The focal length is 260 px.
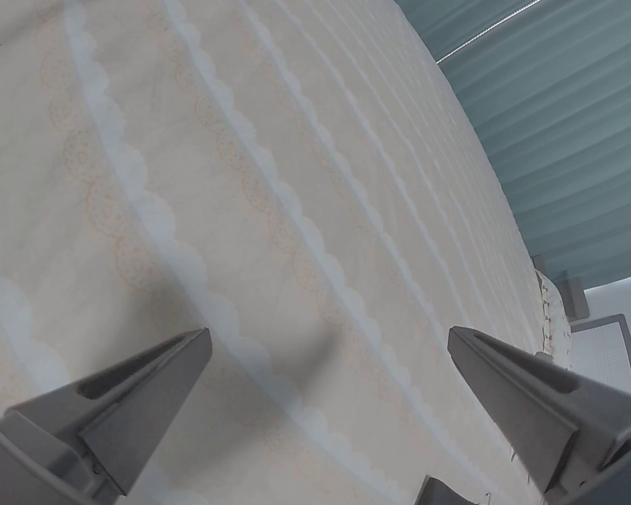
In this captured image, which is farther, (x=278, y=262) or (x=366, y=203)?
(x=366, y=203)

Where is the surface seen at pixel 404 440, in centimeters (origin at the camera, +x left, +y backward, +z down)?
(-7.1, -19.0, 16.1)

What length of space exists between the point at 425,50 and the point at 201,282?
1.141 m

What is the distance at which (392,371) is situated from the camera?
19.7cm

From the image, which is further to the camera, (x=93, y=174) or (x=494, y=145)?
(x=494, y=145)

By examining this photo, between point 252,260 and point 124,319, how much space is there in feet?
0.229

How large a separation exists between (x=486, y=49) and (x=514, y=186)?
767 millimetres

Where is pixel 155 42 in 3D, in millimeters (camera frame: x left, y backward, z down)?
(107, -118, -130)

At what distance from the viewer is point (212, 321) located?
12.2cm

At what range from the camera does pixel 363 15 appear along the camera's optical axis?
1.286 ft

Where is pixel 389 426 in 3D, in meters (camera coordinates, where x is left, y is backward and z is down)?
(-0.056, -0.183, 0.138)

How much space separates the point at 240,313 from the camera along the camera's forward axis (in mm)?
132

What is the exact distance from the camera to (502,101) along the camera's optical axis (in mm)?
987

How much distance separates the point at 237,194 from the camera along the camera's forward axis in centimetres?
14.3

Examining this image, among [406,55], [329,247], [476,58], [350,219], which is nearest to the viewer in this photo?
[329,247]

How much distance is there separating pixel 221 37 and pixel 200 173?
124 mm

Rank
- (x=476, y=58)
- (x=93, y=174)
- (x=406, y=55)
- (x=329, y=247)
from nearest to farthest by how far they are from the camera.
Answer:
(x=93, y=174), (x=329, y=247), (x=406, y=55), (x=476, y=58)

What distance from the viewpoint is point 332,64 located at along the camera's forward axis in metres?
0.245

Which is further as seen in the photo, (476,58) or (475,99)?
(475,99)

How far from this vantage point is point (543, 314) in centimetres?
92.5

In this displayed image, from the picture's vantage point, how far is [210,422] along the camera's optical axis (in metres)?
0.109

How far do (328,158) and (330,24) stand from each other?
0.252 meters

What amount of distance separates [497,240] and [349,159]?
558 millimetres
